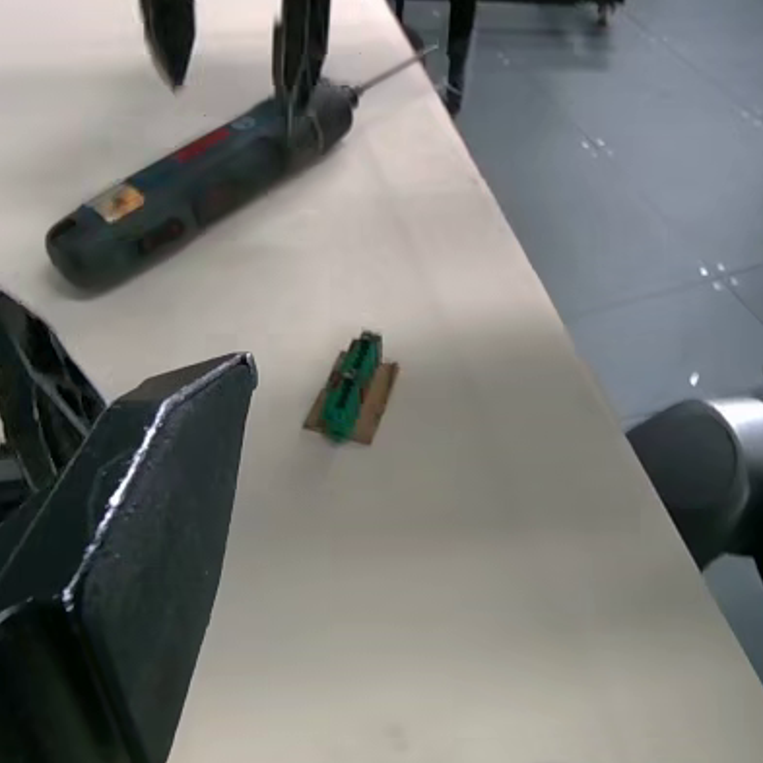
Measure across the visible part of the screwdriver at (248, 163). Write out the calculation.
Real size ≈ 3.7 cm
Edges: (225, 124), (264, 189)
Size in the image = √((264 − 225)² + (189 − 124)²) = 76 px
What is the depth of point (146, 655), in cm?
6.6
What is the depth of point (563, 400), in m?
0.314
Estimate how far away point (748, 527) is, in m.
0.391
